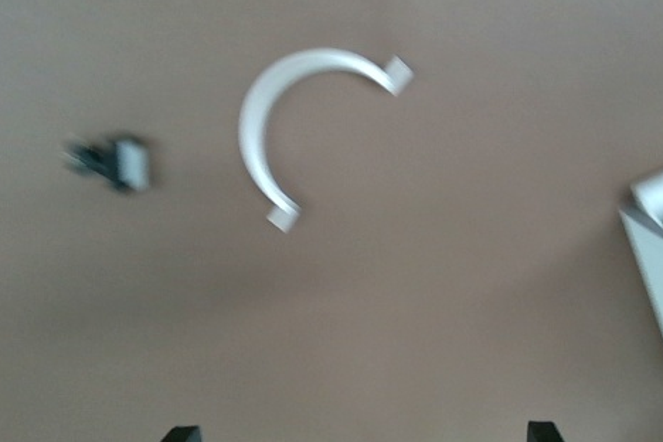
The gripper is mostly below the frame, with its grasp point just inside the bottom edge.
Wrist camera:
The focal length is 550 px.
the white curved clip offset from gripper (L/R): Left by 80 mm.
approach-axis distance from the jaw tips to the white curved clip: 358 mm.
